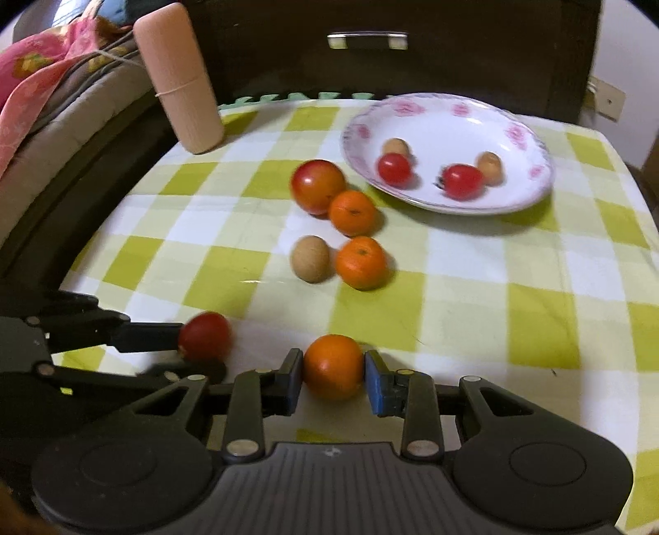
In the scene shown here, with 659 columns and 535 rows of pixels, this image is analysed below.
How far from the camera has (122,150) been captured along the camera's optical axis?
0.309m

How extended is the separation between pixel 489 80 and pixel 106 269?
471 mm

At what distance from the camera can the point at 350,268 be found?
0.615ft

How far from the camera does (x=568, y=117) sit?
0.836ft

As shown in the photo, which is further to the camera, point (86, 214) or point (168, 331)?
point (86, 214)

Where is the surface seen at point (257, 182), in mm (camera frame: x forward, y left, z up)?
(275, 71, 99)

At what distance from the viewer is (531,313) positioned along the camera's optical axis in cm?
17.0

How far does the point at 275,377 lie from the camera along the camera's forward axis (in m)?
0.106

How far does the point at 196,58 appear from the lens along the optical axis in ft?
0.759

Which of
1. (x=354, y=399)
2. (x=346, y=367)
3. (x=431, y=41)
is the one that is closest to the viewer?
(x=346, y=367)

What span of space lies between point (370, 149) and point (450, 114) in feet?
0.355

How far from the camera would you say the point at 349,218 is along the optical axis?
208mm

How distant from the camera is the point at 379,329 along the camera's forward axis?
0.184 m

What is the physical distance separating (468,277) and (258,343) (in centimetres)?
14.4

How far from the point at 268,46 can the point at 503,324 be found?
424 mm

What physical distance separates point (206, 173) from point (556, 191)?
353 millimetres

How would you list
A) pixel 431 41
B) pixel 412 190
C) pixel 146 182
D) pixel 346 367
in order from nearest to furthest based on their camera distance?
pixel 346 367, pixel 412 190, pixel 431 41, pixel 146 182

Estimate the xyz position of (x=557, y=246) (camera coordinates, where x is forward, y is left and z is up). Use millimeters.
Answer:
(190, -175, 31)

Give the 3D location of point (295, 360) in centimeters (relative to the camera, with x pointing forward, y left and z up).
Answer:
(12.5, 1.5, -3.1)

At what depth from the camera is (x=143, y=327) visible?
0.509ft

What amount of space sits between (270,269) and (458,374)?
145 millimetres

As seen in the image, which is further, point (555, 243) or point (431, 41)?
point (431, 41)
